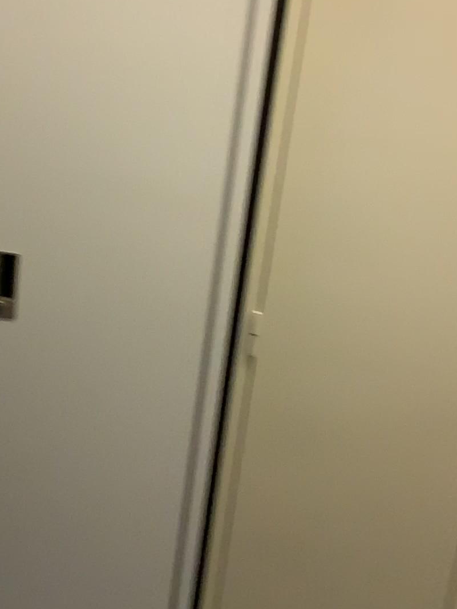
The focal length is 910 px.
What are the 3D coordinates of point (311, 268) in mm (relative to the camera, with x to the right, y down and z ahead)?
(153, -67, 1693)

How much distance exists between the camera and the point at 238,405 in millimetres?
1783

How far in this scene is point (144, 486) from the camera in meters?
1.84

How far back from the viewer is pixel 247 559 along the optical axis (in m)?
1.91

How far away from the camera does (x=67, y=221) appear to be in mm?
1658

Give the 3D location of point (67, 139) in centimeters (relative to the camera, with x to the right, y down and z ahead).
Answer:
(-29, -29, 161)

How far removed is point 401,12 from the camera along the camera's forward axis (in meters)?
1.52

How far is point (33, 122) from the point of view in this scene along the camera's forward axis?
5.25 ft

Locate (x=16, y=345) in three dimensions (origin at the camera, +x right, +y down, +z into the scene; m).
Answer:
(-0.41, 0.08, 1.75)

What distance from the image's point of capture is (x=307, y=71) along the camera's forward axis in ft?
5.12

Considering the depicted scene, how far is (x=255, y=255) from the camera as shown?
1.69 m

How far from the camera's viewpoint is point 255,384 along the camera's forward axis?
69.8 inches

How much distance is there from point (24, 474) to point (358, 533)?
67 cm

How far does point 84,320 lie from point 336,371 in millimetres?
487
